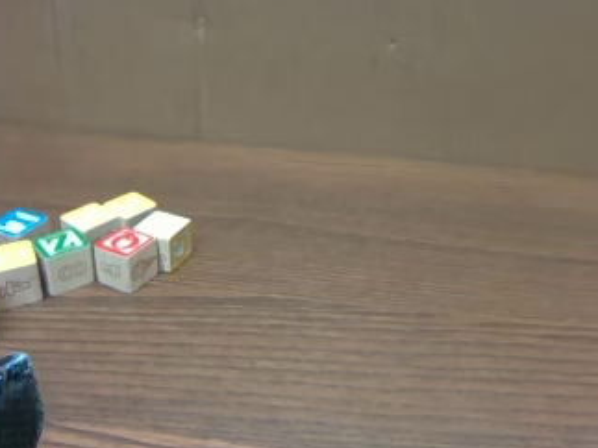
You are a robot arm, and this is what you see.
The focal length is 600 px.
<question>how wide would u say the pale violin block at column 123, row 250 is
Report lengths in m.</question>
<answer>0.041m</answer>
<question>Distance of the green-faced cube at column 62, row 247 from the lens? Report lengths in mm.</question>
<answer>396mm</answer>
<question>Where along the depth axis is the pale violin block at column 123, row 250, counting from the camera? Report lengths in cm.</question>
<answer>39.7cm</answer>
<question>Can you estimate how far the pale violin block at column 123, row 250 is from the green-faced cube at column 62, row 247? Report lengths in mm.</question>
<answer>41mm</answer>
